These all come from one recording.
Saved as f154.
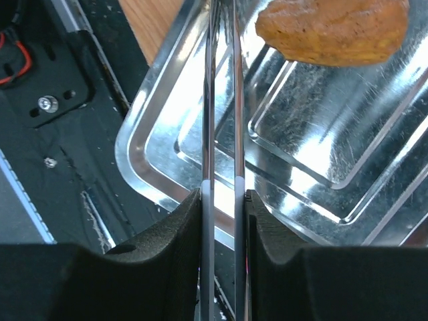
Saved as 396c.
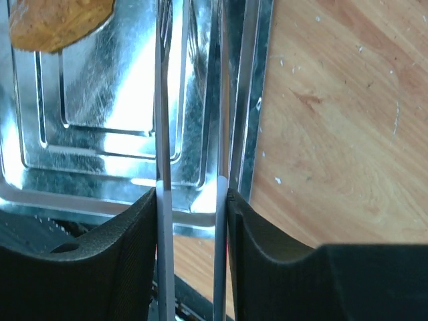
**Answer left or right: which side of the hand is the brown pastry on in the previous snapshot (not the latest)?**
right

